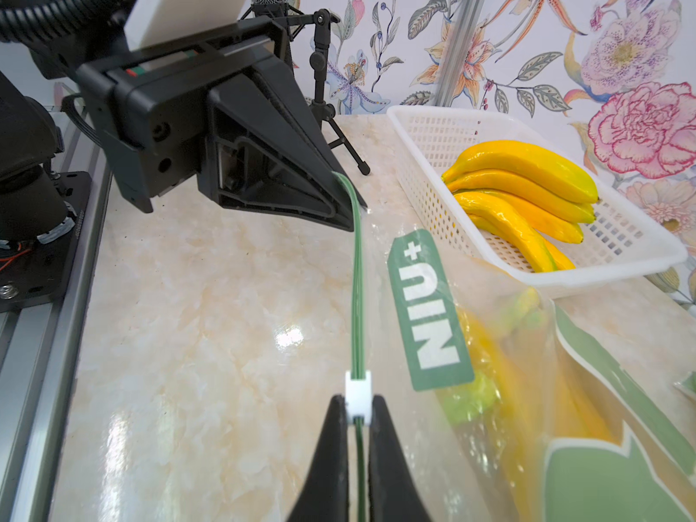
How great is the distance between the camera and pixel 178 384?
10.35 inches

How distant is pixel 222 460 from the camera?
23.2 cm

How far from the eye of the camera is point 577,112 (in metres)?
0.499

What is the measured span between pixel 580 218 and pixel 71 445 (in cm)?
53.1

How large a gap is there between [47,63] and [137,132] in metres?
0.078

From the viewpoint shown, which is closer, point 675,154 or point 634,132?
point 675,154

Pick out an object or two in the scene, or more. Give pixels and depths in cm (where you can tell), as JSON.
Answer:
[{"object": "yellow banana", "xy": [567, 406]}, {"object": "white zip slider", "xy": [358, 393], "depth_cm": 9.0}]

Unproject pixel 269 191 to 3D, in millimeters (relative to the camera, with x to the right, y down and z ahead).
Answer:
(-41, -35, 156)

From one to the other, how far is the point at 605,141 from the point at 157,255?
69.9cm

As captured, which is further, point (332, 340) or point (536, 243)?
point (536, 243)

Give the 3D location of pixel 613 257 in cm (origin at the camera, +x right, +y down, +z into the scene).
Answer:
(35.3, -0.4, 36.6)

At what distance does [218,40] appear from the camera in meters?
0.133

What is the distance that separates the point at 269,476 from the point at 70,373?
18.9 centimetres

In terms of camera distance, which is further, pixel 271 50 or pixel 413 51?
pixel 413 51

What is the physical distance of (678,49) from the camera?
1.215 ft

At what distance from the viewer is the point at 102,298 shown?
1.004ft

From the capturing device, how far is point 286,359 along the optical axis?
0.287 meters

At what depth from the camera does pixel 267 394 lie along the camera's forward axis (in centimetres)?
26.6
